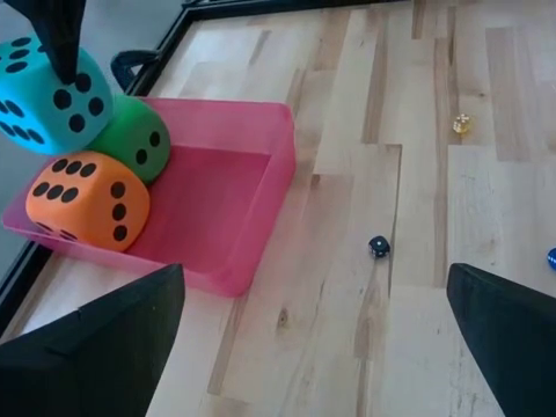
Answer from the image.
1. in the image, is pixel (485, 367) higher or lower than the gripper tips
lower
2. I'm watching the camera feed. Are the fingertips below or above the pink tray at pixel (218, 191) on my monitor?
below
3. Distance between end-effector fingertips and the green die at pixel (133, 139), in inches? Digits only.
13
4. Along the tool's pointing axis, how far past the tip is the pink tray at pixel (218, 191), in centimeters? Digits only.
29
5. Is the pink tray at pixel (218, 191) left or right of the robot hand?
left
